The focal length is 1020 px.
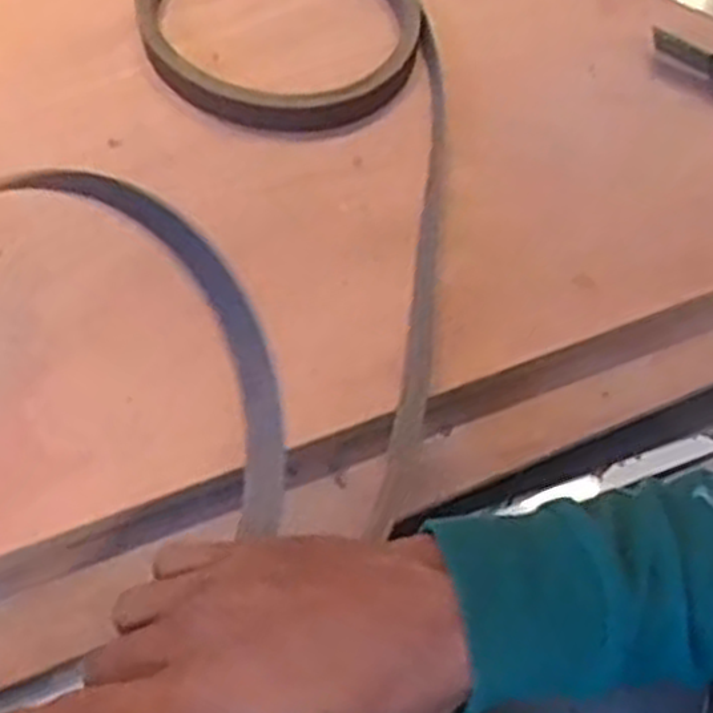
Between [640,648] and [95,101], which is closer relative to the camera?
[640,648]

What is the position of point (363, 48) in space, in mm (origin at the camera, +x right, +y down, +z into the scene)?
(5, -193, 663)

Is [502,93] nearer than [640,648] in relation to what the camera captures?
No

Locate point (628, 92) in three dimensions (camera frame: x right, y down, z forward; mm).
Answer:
(169, -163, 647)

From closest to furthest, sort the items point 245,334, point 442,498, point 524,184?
point 245,334 < point 442,498 < point 524,184

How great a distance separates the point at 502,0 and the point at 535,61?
0.050m

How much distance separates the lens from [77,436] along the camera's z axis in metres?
0.544

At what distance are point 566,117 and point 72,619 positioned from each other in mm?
415

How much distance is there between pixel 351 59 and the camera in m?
0.663

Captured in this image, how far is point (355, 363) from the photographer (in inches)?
22.14

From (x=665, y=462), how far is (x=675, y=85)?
0.232 metres

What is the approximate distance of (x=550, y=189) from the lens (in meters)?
0.625

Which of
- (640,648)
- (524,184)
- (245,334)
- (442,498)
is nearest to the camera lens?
(640,648)

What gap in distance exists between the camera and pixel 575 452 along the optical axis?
0.590 metres

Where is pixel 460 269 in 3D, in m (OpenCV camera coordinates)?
(0.060, -0.050, 0.594)

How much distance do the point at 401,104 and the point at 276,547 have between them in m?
0.359

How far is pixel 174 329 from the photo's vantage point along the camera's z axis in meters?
0.563

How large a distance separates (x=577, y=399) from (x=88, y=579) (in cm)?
28.7

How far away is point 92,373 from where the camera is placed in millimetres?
557

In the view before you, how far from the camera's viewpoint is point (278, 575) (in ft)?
1.176

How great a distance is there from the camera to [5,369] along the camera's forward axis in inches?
21.90

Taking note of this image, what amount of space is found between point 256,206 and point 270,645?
330 millimetres

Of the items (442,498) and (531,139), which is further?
(531,139)
